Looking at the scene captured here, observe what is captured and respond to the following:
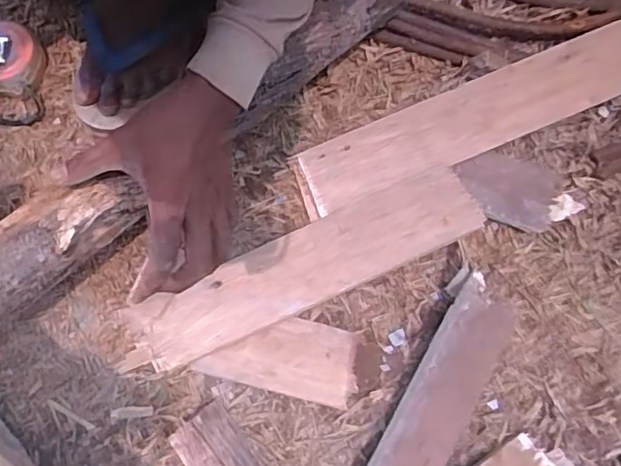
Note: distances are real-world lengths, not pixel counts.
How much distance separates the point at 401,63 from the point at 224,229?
30.4 centimetres

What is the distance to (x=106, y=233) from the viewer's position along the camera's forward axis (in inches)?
17.60

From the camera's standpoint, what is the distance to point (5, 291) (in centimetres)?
41.5

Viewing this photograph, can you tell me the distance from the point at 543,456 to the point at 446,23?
1.500 ft

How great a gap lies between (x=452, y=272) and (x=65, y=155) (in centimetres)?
42.1

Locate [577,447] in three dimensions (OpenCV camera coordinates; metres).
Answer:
(0.247, 0.200, 0.569)

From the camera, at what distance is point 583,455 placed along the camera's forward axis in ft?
1.865

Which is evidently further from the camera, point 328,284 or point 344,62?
point 344,62

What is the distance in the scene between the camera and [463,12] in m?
0.650

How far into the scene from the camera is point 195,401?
1.786 feet

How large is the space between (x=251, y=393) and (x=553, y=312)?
0.308 meters

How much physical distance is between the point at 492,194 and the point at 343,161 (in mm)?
154

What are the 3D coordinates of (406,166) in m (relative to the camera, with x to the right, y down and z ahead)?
(0.096, -0.069, 0.581)

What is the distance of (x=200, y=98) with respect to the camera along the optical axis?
0.393 metres

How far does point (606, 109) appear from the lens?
25.08 inches

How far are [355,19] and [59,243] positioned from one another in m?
0.362

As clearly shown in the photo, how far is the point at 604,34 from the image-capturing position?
63.0cm

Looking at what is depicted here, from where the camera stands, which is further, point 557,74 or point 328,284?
point 557,74

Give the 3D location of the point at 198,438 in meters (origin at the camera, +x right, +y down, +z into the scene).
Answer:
(-0.105, 0.189, 0.517)

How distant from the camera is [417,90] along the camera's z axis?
0.621 m

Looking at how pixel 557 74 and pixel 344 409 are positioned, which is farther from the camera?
pixel 557 74
